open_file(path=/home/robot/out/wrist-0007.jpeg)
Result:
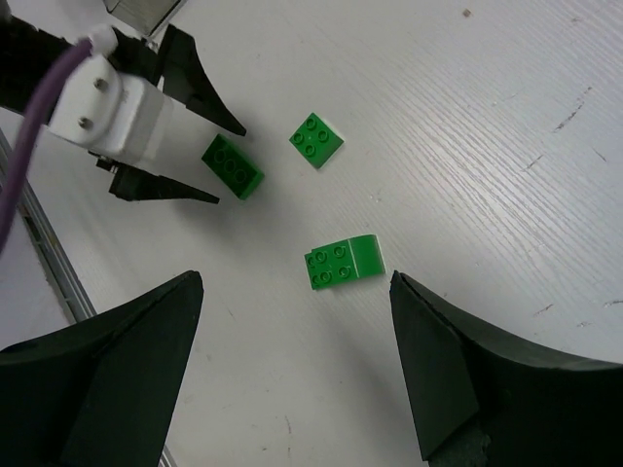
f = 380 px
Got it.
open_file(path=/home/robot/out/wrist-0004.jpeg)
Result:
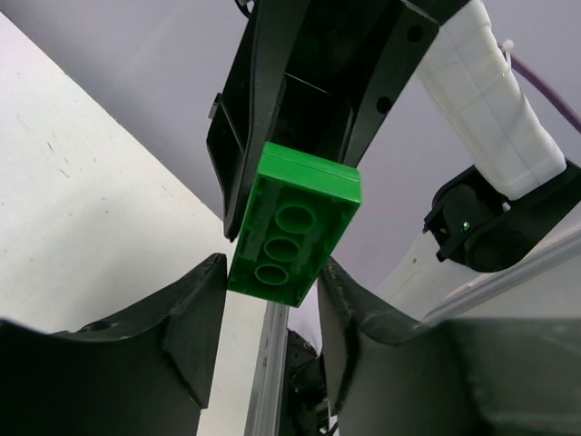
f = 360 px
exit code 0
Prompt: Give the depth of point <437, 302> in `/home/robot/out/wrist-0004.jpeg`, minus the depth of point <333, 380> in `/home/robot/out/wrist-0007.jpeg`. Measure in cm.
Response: 10.4 centimeters

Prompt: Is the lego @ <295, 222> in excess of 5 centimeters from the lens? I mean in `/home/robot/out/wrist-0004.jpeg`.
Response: Yes

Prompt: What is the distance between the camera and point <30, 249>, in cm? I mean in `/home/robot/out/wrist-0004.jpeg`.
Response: Approx. 36.1 centimeters

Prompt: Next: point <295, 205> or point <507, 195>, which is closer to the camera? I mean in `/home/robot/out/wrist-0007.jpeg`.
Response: Point <507, 195>

